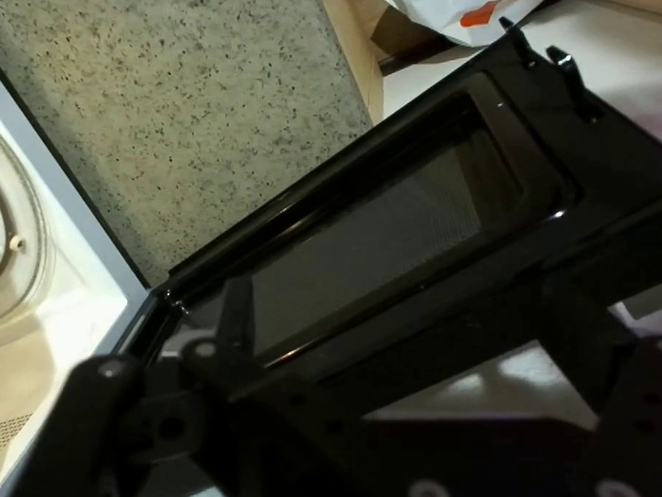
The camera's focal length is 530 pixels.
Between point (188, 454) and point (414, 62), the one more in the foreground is point (188, 454).
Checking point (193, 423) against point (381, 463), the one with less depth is point (381, 463).
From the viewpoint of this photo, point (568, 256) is 17 cm away.
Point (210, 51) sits 42 cm from the camera.
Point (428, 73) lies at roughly 103 cm from the camera.
